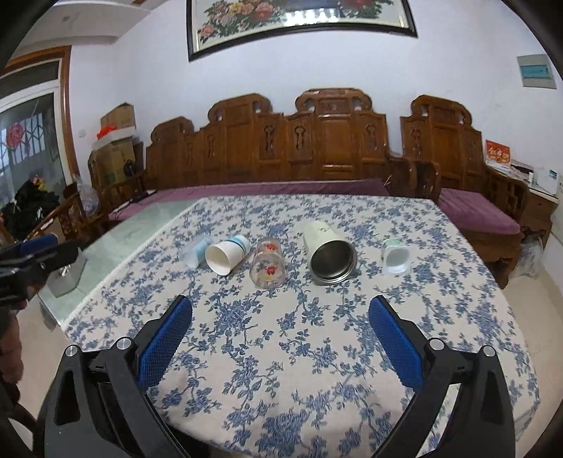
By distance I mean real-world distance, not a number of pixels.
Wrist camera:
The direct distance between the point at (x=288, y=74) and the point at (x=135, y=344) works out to 166.7 centimetres.
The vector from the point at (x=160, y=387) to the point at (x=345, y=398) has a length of 25.4 centimetres.
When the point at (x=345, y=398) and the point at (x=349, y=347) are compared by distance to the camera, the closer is the point at (x=345, y=398).
